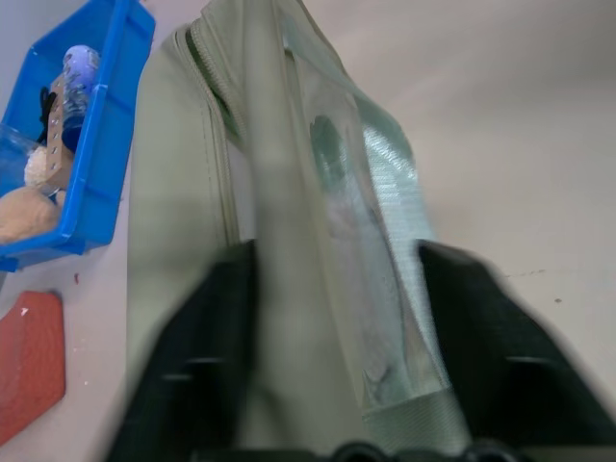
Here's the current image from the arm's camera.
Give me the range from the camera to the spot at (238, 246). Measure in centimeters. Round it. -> 10 centimeters.
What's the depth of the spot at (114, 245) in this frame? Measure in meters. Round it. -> 0.40 meters.
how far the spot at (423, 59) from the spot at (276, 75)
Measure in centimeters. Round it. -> 20 centimeters.
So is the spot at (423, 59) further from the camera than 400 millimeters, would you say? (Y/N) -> N.
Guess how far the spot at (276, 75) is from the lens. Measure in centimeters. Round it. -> 12 centimeters.
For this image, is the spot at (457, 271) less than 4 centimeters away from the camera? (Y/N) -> N.
